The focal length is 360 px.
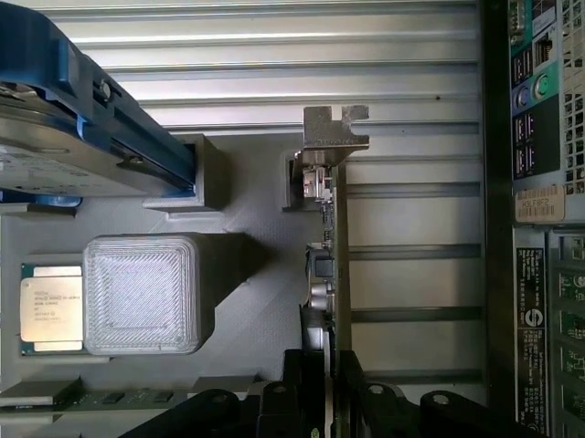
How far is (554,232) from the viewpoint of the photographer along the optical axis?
0.202 m

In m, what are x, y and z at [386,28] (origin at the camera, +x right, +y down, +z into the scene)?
(0.061, -0.126, 0.231)

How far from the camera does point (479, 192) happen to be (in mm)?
226

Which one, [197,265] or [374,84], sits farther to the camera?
[374,84]

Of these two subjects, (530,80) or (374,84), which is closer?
(530,80)

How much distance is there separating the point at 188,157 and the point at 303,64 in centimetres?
10.7

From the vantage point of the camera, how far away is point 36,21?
0.235ft

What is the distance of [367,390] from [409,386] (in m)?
0.146

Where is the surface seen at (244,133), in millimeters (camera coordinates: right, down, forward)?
(-30, -58, 231)

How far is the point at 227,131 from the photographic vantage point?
0.231 m

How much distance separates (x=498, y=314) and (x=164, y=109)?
0.243 metres

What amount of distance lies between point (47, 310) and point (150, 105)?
0.456ft

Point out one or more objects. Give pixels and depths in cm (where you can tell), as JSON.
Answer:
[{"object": "gpu", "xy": [335, 275]}, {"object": "tray", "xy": [257, 302], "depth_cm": 22.0}]

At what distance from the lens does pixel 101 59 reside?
0.235m

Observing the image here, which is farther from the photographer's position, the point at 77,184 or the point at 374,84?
the point at 374,84

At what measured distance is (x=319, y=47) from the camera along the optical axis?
0.232 m

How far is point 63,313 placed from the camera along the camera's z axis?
8.04 inches

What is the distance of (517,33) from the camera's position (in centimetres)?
20.1
